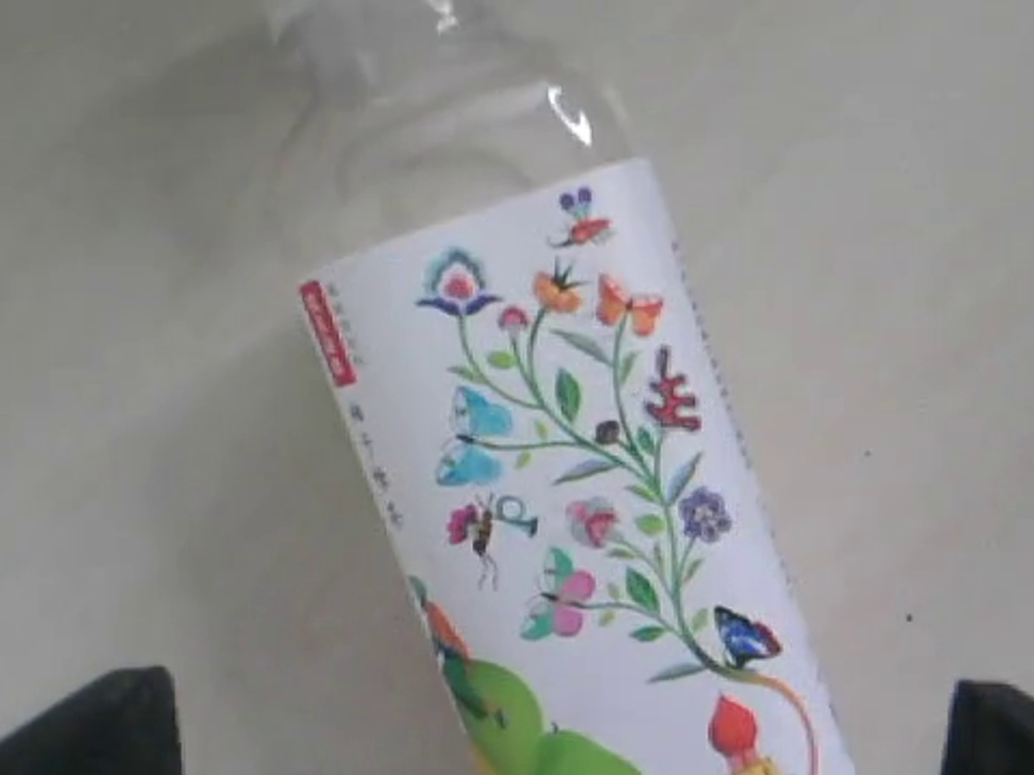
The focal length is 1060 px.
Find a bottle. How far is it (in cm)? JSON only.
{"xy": [497, 311], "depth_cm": 14.7}
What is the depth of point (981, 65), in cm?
21.8
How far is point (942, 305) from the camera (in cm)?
22.4
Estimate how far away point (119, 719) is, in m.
0.103
